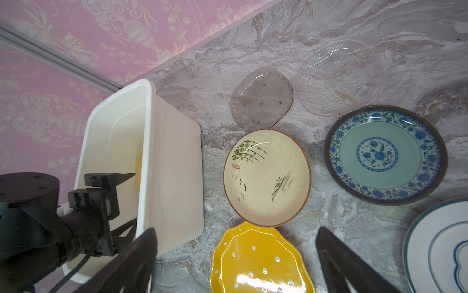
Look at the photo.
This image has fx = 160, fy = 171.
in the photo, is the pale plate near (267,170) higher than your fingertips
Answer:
yes
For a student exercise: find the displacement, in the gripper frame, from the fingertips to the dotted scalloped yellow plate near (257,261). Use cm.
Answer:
4.4 centimeters to the right, then 24.8 centimeters down, then 12.5 centimeters forward
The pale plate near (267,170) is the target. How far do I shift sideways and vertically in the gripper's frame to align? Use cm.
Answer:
7.0 centimeters to the right, then 11.8 centimeters down
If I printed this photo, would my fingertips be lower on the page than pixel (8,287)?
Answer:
no
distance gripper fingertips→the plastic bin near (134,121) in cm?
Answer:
44.6 centimeters
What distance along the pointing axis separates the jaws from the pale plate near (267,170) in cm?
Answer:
22.5 centimeters
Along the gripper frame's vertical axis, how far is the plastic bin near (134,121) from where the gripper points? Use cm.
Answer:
6.2 centimeters down
